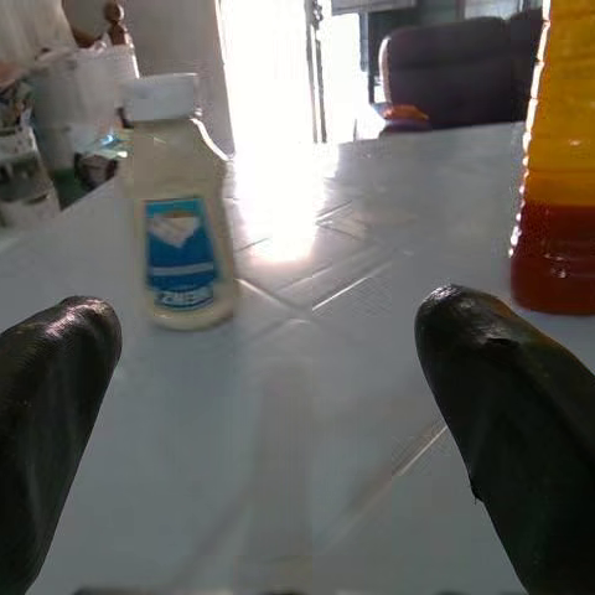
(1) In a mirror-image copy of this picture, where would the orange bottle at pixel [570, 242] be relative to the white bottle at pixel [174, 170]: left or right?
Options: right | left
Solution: left
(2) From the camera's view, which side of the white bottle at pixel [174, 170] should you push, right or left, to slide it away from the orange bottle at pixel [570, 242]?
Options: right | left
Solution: right
